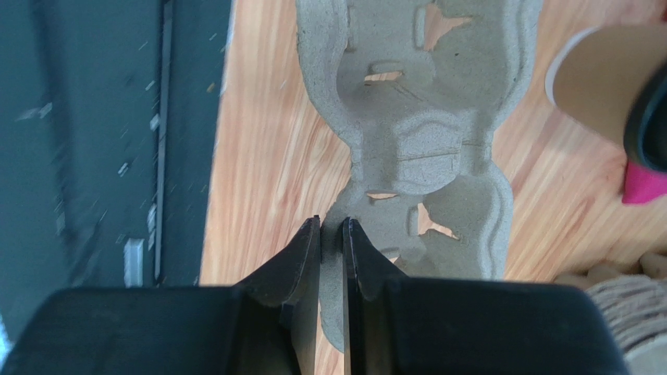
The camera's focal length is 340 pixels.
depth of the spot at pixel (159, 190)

~0.256 m

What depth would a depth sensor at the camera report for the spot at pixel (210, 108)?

~0.234 m

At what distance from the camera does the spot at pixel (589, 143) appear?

~0.301 m

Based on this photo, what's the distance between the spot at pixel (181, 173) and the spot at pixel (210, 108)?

~0.057 m

